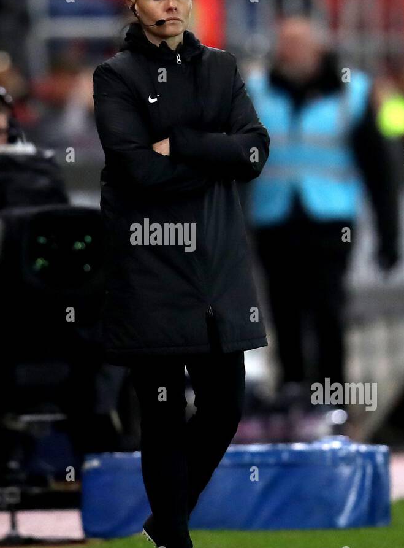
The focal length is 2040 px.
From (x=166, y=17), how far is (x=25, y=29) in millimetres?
7827

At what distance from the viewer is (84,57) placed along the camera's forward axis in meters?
14.1

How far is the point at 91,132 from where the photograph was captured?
44.3 feet

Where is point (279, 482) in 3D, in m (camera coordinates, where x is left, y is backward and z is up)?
(-0.33, -8.73, -0.89)

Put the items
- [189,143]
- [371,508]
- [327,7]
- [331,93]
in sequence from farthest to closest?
[327,7] → [331,93] → [371,508] → [189,143]

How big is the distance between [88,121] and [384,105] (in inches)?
107

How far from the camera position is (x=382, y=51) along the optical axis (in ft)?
51.6

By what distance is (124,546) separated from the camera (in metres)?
8.01

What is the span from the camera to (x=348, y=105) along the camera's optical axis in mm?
12358

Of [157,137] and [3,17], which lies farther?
[3,17]

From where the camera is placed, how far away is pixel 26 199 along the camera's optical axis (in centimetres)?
829

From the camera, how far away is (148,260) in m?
6.12

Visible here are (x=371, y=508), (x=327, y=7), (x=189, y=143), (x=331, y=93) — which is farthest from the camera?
(x=327, y=7)

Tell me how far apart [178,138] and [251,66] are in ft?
24.8

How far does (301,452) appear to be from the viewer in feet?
28.4

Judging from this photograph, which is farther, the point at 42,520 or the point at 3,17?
the point at 3,17

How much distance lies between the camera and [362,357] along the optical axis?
1410 cm

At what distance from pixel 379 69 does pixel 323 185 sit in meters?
3.57

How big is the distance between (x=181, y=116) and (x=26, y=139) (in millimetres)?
2688

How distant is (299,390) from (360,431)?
55.7 inches

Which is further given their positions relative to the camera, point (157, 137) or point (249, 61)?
point (249, 61)

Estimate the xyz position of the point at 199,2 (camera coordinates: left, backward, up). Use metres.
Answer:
(0.02, -13.91, 1.85)

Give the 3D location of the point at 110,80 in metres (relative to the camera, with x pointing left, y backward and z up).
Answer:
(0.28, -6.24, 0.59)
